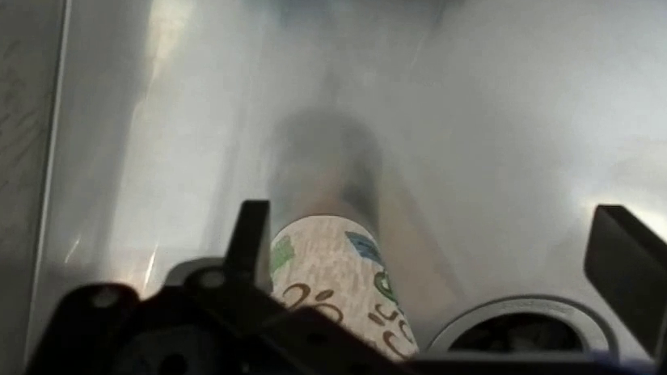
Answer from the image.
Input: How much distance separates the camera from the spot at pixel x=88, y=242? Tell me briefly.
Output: About 30.6 cm from the camera.
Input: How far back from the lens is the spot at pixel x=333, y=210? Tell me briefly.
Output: Roughly 30.4 cm.
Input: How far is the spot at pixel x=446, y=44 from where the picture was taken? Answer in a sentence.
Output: It's roughly 26.4 cm from the lens.
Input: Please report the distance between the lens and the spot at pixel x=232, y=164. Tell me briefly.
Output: Around 28.9 cm.
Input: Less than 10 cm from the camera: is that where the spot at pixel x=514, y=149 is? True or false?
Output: False
